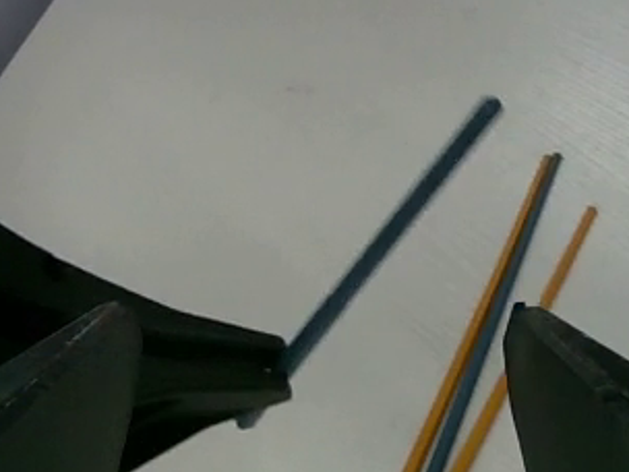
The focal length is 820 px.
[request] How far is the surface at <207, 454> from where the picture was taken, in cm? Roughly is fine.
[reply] I'd say 49 centimeters.
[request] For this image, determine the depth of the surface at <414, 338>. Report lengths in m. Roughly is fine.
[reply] Estimated at 0.44 meters.
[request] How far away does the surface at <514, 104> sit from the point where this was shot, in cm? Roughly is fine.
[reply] Estimated at 45 centimeters.
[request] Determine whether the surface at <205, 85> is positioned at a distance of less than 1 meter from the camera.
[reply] yes
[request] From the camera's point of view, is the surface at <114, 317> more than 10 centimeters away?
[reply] yes
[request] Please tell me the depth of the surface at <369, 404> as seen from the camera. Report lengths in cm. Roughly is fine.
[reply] Depth: 44 centimeters.
